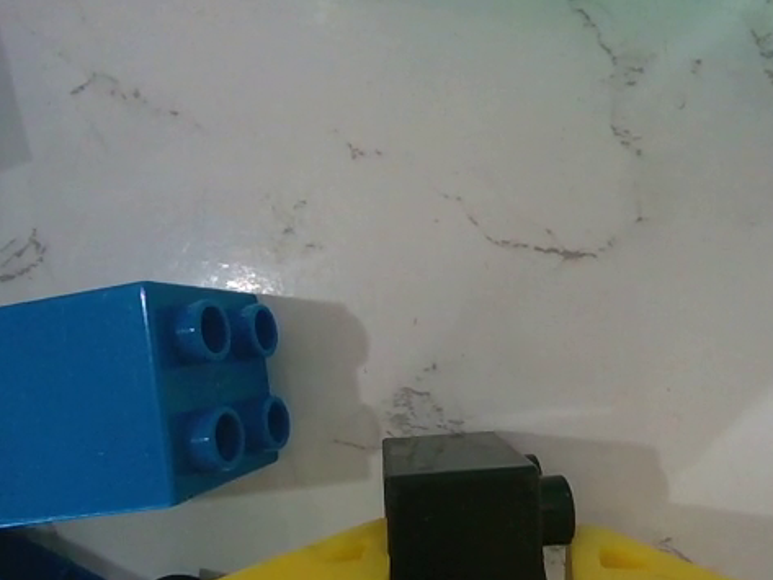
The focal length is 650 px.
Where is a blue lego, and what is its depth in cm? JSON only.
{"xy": [123, 397], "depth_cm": 8.9}
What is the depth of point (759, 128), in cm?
10.7
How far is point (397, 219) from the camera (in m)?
0.116
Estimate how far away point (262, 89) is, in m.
0.121
